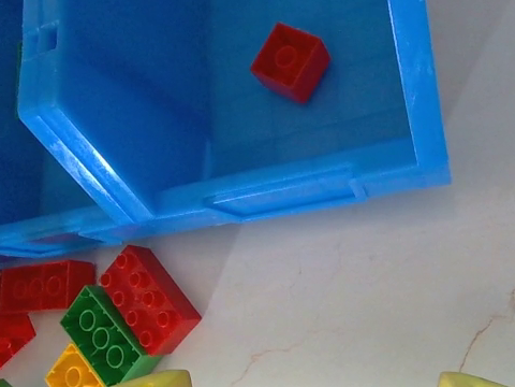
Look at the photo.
<question>To centre the red studded plastic brick at (x=157, y=311), which direction would be productive to pan, left or right?</question>
<answer>Left</answer>
<question>If the image centre were the origin and the x-axis pointed left, would the red studded plastic brick at (x=157, y=311)'s x value be negative or positive?</question>
<answer>Positive</answer>
